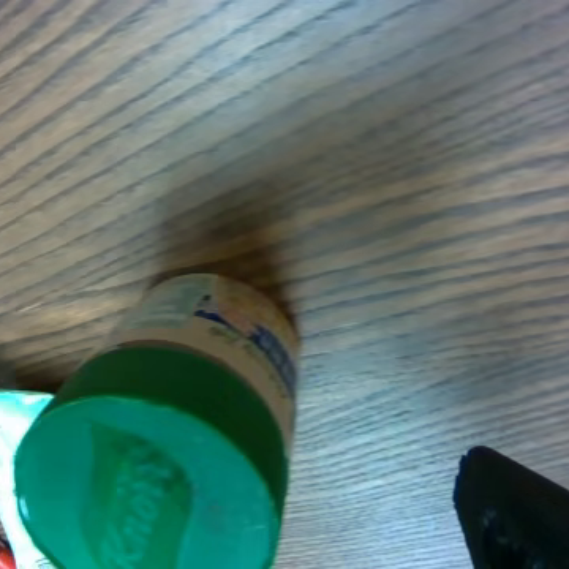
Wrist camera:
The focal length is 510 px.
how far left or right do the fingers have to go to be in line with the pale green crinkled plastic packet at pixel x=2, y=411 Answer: Left 7.9 cm
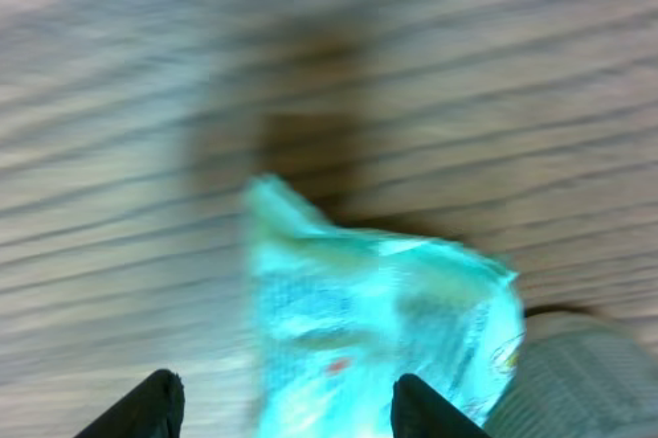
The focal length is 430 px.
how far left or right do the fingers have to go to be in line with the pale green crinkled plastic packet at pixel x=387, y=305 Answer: Right 2.5 cm
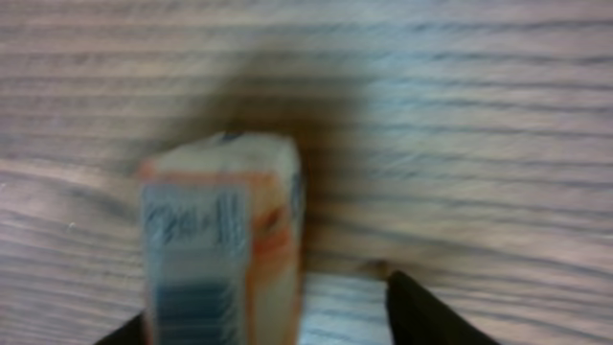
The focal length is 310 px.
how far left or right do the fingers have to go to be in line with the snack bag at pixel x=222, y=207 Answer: Left 1.6 cm
